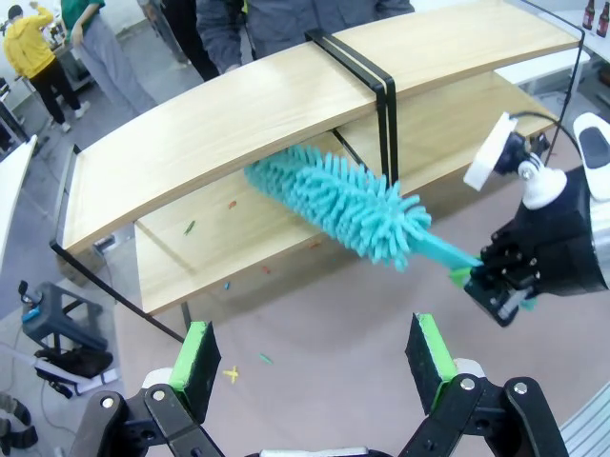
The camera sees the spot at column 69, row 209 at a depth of 15 inches.
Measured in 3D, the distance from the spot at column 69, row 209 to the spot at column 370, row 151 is 18 inches.
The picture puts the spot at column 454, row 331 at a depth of 21 inches.
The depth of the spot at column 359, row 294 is 23 inches.
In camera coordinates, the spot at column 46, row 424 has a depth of 53 inches.
